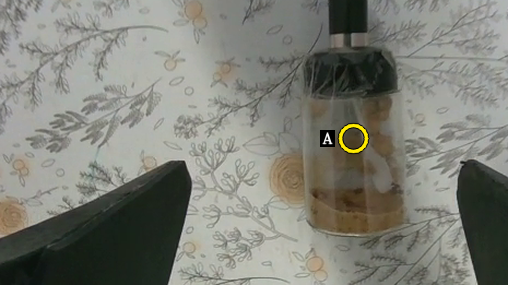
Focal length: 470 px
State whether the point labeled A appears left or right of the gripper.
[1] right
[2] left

1

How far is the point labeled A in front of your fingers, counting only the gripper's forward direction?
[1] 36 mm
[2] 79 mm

2

